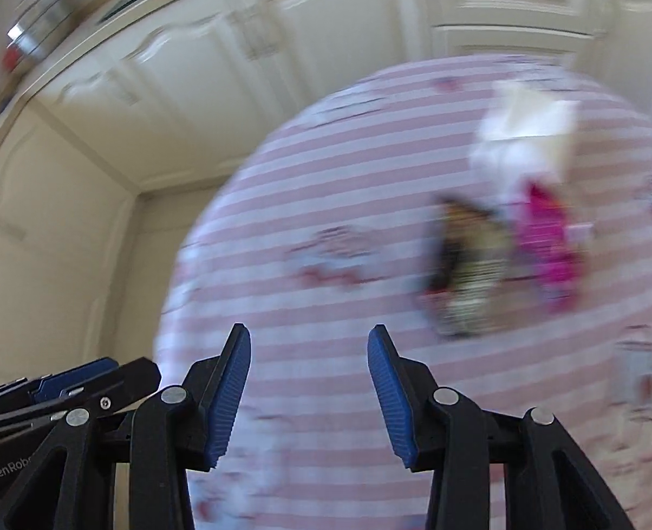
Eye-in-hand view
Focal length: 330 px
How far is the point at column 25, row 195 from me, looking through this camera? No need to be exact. ~72 centimetres
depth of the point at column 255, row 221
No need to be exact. ~26 centimetres
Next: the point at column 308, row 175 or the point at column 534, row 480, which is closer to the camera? the point at column 534, row 480
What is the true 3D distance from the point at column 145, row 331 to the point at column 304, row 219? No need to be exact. ~112 centimetres
